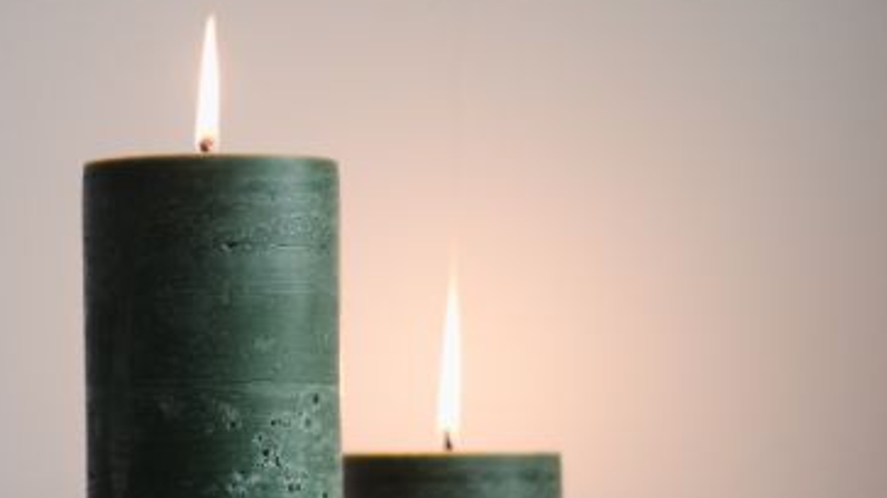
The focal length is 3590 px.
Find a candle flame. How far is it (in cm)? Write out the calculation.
Location: (450, 369)
Edge pixels: (448, 447), (453, 272)
Size in pixels = √((453 - 448)² + (447 - 272)²) = 175 px
True size ≈ 6.7 cm
Depth = focal length · true size / size in pixels = 3590 · 6.7 / 175 = 137.4 cm
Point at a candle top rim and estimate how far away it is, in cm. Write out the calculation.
Location: (206, 159)
Edge pixels: (86, 162), (333, 157)
Size in pixels = √((333 - 86)² + (162 - 157)²) = 247 px
True size ≈ 8.0 cm
Depth = focal length · true size / size in pixels = 3590 · 8.0 / 247 = 116.3 cm
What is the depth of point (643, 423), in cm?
147.3
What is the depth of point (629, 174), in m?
1.473
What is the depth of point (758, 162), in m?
1.477
